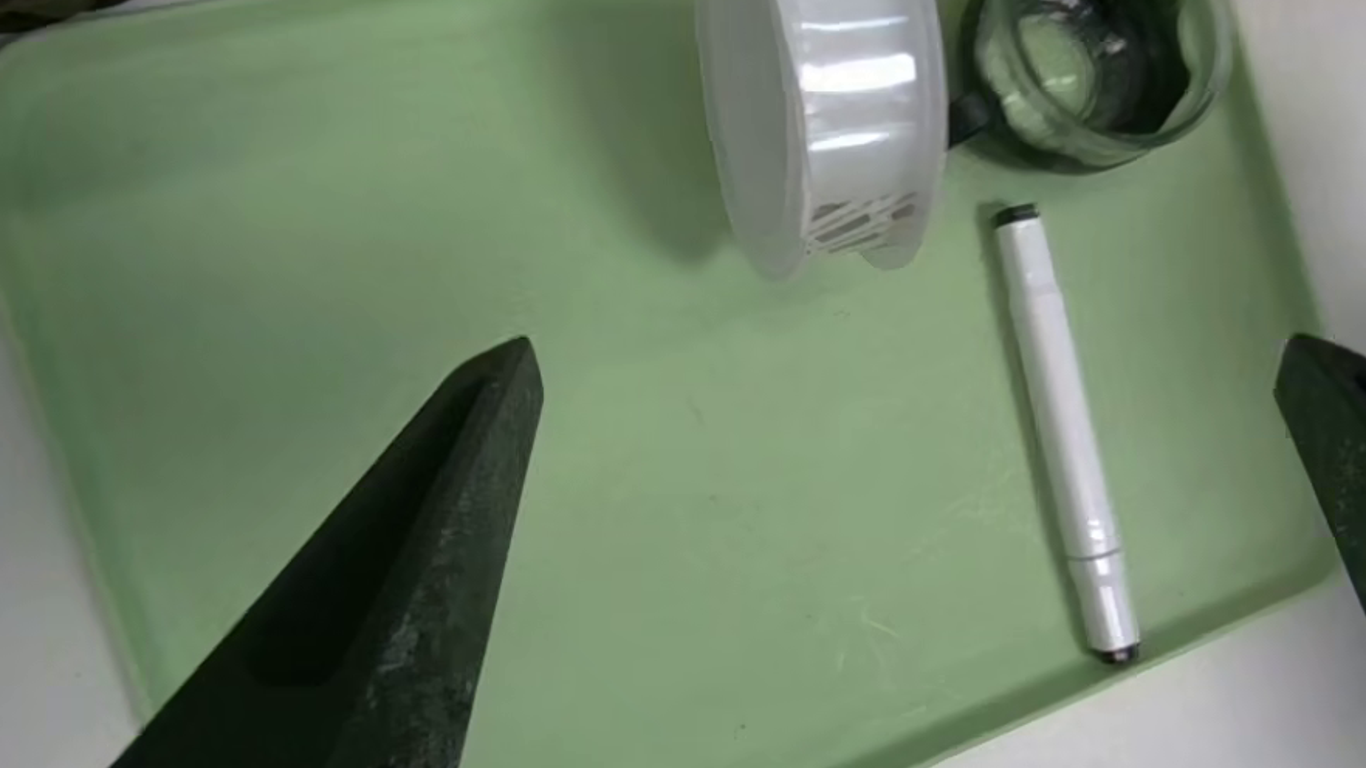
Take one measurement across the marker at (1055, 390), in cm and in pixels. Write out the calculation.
True size ~ 15.6 cm
Edges: (1012, 208), (1119, 663)
Apparent size = sqrt((1119 - 1012)**2 + (663 - 208)**2) = 467 px
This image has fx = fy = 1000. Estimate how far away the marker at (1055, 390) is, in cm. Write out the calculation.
Depth = focal length * true size / apparent size = 1000 * 15.6 / 467 = 33.4 cm
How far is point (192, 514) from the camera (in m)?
0.270
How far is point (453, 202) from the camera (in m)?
0.292
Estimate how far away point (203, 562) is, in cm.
27.0
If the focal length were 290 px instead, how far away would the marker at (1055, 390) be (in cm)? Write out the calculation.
Depth = focal length * true size / apparent size = 290 * 15.6 / 467 = 9.7 cm
